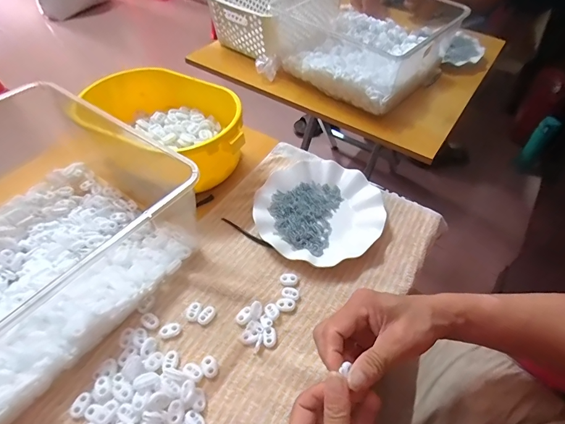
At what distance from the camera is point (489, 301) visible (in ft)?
1.095

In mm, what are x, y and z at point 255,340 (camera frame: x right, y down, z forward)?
(-28, 144, 393)

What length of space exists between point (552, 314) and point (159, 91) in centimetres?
63.2

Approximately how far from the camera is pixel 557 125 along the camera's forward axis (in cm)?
115.2

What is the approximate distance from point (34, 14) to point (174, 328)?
8.105 ft

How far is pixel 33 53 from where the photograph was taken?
2247 millimetres

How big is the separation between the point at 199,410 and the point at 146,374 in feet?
0.219

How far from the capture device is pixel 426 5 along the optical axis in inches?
37.86

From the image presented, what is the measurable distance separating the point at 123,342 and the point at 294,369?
19.0cm

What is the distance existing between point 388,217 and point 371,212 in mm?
26

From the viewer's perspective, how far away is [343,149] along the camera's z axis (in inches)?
52.76

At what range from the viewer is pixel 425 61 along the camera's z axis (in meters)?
0.762

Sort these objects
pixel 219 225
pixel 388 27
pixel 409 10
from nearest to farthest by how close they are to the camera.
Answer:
1. pixel 219 225
2. pixel 388 27
3. pixel 409 10

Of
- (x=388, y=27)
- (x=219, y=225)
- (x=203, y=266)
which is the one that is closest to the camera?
(x=203, y=266)

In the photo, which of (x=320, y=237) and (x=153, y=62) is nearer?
(x=320, y=237)

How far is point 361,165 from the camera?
1.358m

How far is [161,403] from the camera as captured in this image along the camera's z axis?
35.3cm

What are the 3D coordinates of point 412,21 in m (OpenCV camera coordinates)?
(0.394, -0.574, 1.017)

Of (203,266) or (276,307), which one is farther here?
(203,266)

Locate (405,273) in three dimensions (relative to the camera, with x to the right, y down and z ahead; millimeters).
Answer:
(162, 81, 443)

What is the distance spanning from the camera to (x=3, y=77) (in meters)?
2.271

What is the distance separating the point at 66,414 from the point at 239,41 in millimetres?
746

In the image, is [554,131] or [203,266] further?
[554,131]
